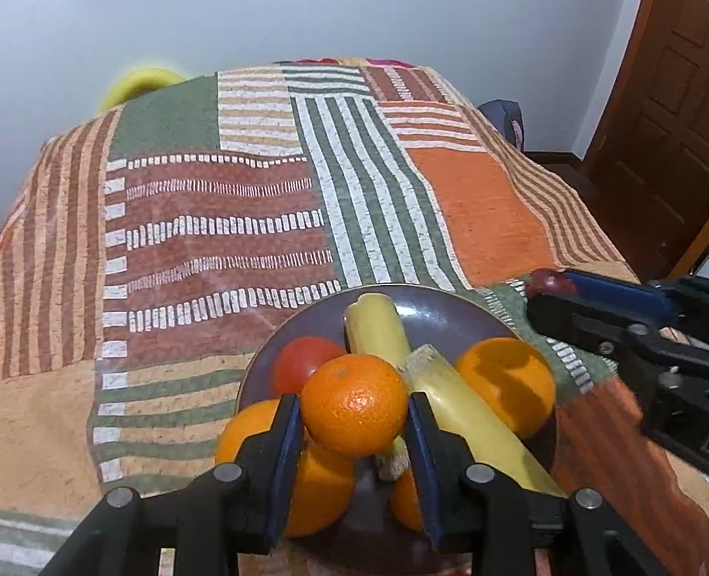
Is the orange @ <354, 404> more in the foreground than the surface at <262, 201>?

yes

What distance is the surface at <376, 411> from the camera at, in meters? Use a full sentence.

The distance between the lens and the surface at <376, 411> is 0.100 m.

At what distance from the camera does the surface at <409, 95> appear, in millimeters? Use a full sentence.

The camera sees the surface at <409, 95> at a depth of 442 mm.

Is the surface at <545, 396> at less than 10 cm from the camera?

no

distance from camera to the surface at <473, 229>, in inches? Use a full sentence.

Looking through the camera, the surface at <473, 229> is about 12.9 in away.

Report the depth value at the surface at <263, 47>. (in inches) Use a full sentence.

From where the picture was taken, the surface at <263, 47> is about 35.8 in away.

